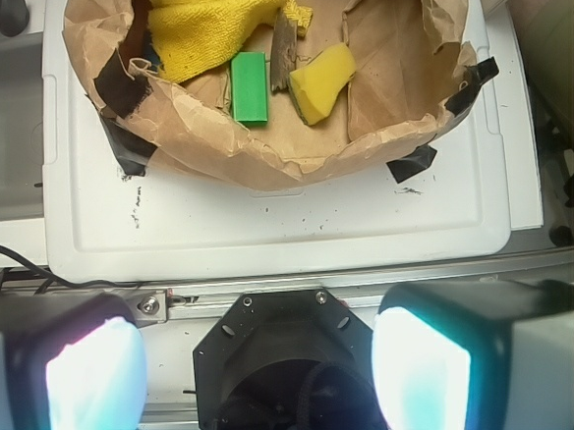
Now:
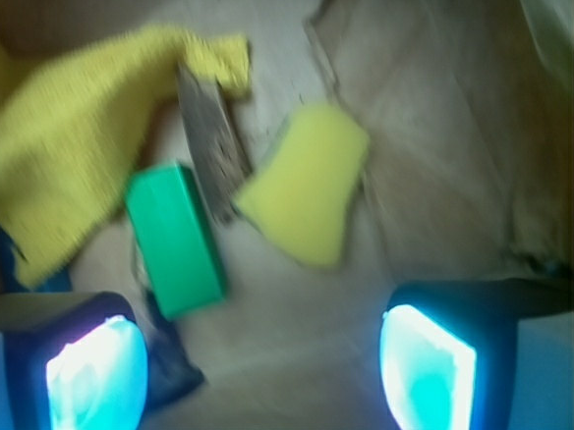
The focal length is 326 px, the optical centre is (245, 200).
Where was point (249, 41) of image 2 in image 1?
[312, 13]
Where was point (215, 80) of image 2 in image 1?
[296, 22]
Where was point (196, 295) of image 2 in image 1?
[254, 116]
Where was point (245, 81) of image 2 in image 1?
[305, 30]
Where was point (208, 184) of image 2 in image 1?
[275, 68]
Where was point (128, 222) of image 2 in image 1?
[225, 74]
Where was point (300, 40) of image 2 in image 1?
[336, 22]
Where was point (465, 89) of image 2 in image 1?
[402, 67]
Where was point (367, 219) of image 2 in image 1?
[343, 110]
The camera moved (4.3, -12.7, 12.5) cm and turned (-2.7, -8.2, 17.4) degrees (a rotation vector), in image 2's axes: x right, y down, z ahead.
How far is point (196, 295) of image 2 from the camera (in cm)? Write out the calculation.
Match in image 1: (254, 116)
Lens distortion: small
Corrected for the turn = (254, 116) rotated by (2.7, 8.2, -17.4) degrees = (272, 93)
Disparity in y = 93 − 295 = -202 px
Pixels from centre = 93 − 200 = -107 px
Depth = (focal length × move down − pixels from centre × move ahead) ÷ disparity = (326 × (-12.7) − (-107) × 12.5) ÷ (-202) = (-4140.2 − (-1337.5)) ÷ (-202) = -2802.7 ÷ (-202) = 13.9 cm
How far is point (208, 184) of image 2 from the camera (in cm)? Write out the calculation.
Match in image 1: (275, 68)
Lens distortion: small
Corrected for the turn = (275, 68) rotated by (2.7, 8.2, -17.4) degrees = (278, 38)
Disparity in y = 38 − 184 = -146 px
Pixels from centre = 38 − 200 = -162 px
Depth = (focal length × move down − pixels from centre × move ahead) ÷ disparity = (326 × (-12.7) − (-162) × 12.5) ÷ (-146) = (-4140.2 − (-2025)) ÷ (-146) = -2115.2 ÷ (-146) = 14.5 cm
